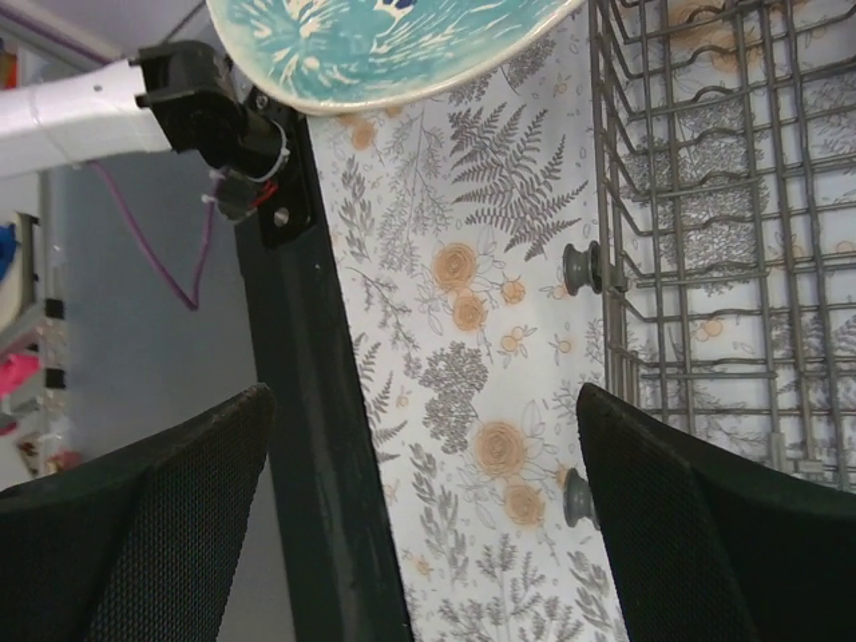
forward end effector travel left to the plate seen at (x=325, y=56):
4.9 in
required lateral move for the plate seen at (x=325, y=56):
left
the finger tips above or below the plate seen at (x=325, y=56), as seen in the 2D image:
below
